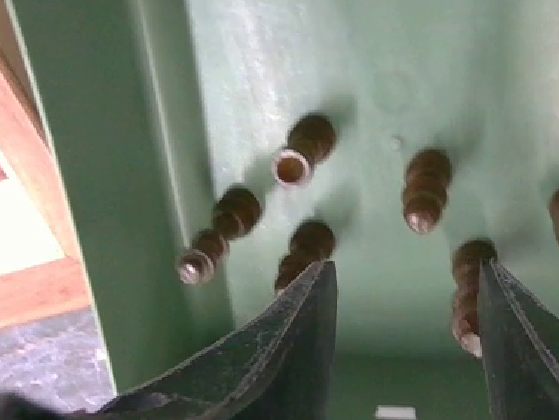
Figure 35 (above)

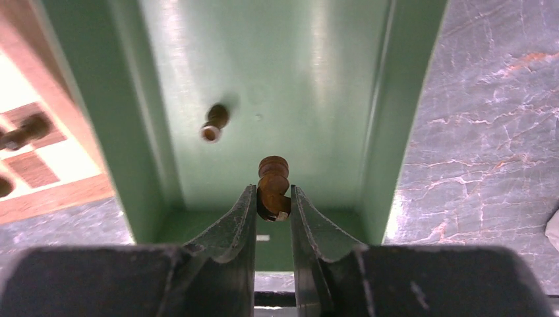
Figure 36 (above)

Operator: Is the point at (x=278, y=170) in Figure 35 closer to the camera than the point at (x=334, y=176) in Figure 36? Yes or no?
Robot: Yes.
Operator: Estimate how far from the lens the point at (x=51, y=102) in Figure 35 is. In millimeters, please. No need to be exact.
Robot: 192 mm.
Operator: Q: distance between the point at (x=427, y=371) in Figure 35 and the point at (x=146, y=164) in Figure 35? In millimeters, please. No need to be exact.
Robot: 134 mm.
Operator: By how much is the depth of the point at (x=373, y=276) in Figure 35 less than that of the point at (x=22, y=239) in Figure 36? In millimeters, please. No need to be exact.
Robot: 42 mm.
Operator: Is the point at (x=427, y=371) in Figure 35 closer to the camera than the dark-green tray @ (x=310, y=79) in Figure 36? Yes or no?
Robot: No.
